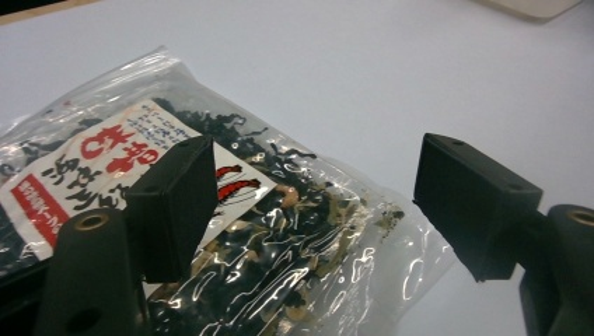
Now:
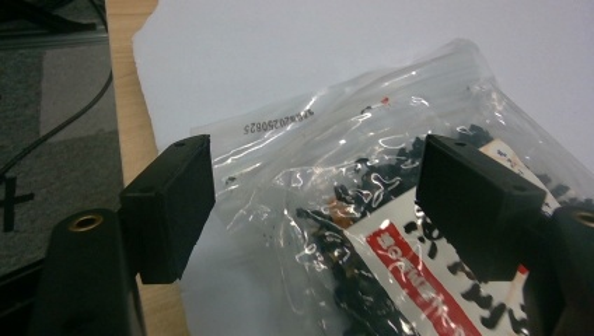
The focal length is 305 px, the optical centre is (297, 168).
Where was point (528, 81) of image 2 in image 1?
[220, 56]
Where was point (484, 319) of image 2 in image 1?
[77, 206]
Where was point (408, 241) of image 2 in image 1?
[41, 180]
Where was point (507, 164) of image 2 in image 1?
[145, 112]
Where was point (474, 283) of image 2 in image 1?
[83, 189]
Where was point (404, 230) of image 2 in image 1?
[41, 175]
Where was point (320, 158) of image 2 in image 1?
out of view
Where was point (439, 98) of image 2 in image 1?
[122, 88]
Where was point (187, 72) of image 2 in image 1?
out of view
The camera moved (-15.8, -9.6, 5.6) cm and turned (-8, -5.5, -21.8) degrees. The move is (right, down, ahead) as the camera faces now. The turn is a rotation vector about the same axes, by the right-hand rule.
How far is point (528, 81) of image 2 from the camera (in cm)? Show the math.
In image 1: (220, 56)
Lens distortion: small
With the camera's turn undone = (220, 56) rotated by (8, 5.5, 21.8) degrees = (303, -9)
Parallax in x = 303 - 528 = -225 px
Pixels from centre = 303 - 297 = 6 px
Depth = (focal length * move right - pixels from centre * move ahead) / parallax = (305 * (-15.8) - 6 * 5.6) / (-225) = (-4819 - 33.6) / (-225) = -4852.6 / (-225) = 21.6 cm
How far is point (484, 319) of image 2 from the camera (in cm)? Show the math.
In image 1: (77, 206)
Lens distortion: small
With the camera's turn undone = (77, 206) rotated by (8, 5.5, 21.8) degrees = (125, 89)
Parallax in x = 125 - 484 = -359 px
Pixels from centre = 125 - 297 = -172 px
Depth = (focal length * move right - pixels from centre * move ahead) / parallax = (305 * (-15.8) - (-172) * 5.6) / (-359) = (-4819 - (-963.2)) / (-359) = -3855.8 / (-359) = 10.7 cm
